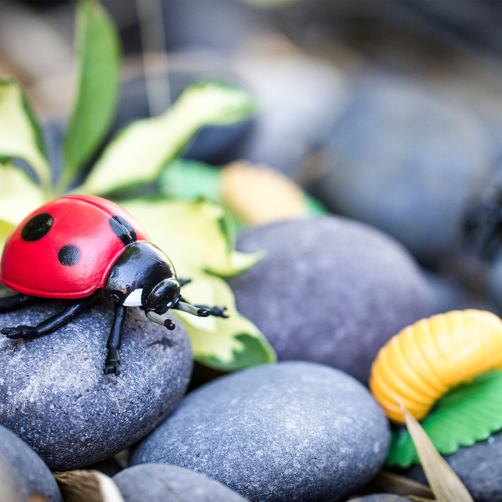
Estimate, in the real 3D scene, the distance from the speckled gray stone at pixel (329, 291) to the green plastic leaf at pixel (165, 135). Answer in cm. 6.6 cm
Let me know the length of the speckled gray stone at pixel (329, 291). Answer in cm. 5.6 cm
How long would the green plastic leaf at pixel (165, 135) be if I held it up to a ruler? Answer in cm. 5.6 cm
